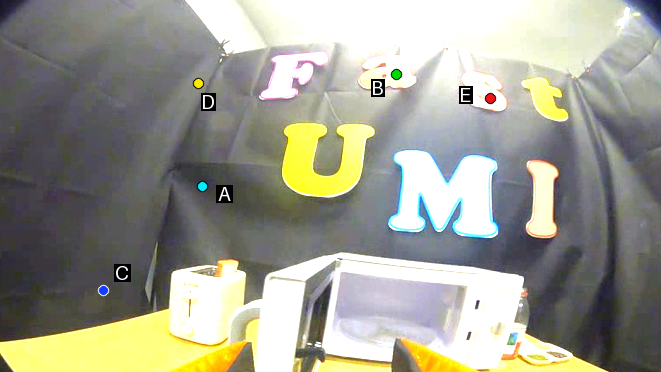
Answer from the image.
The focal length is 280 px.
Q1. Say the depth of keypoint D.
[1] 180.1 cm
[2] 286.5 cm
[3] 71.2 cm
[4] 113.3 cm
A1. [4]

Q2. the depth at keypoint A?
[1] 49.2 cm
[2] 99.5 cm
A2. [2]

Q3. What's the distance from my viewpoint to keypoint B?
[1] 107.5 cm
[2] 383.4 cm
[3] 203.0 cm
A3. [1]

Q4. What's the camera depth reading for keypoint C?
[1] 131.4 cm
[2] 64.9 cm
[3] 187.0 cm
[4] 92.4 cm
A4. [2]

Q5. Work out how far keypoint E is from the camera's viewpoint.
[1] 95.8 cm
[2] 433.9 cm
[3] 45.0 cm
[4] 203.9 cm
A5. [1]

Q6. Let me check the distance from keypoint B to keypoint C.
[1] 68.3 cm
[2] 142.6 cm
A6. [2]

